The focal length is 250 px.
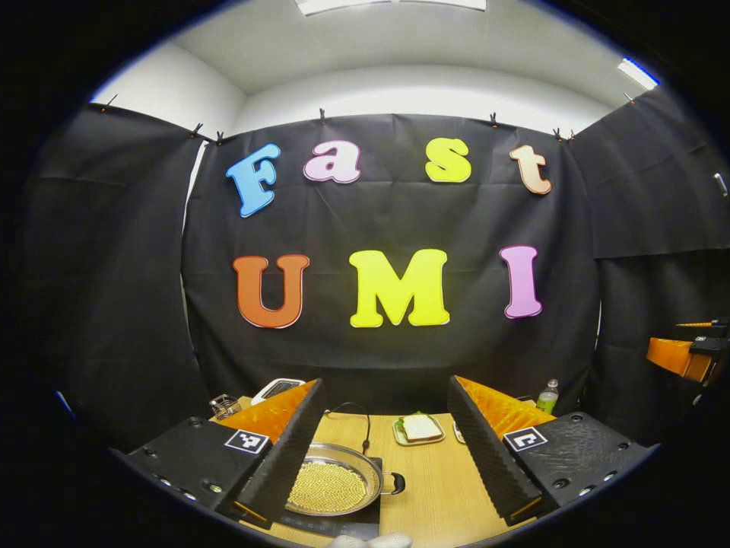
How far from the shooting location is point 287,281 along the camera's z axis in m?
0.81

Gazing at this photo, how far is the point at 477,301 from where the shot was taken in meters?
0.75

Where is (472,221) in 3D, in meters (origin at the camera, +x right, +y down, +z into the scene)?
(0.382, -0.219, 0.792)

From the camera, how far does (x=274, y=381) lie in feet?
2.18

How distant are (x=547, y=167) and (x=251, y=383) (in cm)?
163.0

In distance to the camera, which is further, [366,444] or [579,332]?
[579,332]

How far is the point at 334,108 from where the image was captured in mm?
898

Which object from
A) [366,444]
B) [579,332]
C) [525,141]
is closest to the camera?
[366,444]

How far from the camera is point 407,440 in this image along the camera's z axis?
1.664 ft

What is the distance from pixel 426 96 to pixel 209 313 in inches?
58.80

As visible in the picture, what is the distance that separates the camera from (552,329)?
70.1 centimetres

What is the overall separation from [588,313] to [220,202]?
157.7cm

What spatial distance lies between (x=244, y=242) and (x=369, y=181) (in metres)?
0.53

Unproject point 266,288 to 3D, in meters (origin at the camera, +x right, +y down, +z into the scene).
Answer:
(-0.350, 0.055, 0.810)

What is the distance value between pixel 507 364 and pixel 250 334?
3.104ft

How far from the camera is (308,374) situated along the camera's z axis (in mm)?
767

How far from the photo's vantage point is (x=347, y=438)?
1.833ft

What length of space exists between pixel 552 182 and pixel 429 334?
0.91 metres

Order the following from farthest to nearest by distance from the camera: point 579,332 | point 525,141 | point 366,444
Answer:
point 525,141 > point 579,332 > point 366,444

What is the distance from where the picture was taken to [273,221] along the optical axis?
0.84 m

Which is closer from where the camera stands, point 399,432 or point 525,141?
point 399,432

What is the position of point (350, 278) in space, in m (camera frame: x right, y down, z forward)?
(-0.049, 0.018, 0.797)
